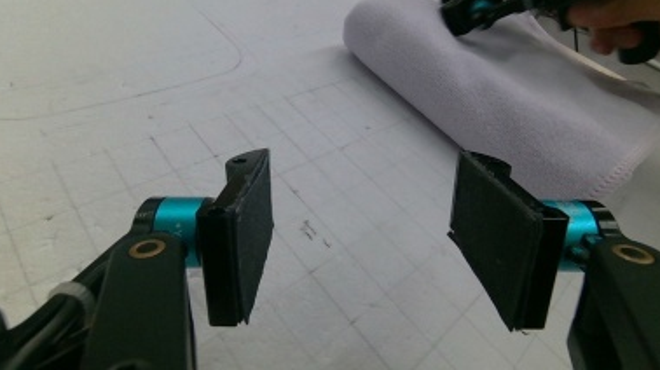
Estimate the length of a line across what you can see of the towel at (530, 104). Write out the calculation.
True size ≈ 17.9 cm
Edge pixels: (348, 18), (643, 158)
Size in pixels = √((643 − 348)² + (158 − 18)²) = 327 px
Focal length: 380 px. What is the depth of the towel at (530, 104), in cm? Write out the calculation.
Depth = focal length × true size ÷ size in pixels = 380 × 17.9 ÷ 327 = 20.8 cm
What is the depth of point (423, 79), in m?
0.22
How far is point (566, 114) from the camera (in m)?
0.19
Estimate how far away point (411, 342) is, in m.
0.14
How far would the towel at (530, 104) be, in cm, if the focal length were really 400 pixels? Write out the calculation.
Depth = focal length × true size ÷ size in pixels = 400 × 17.9 ÷ 327 = 21.9 cm
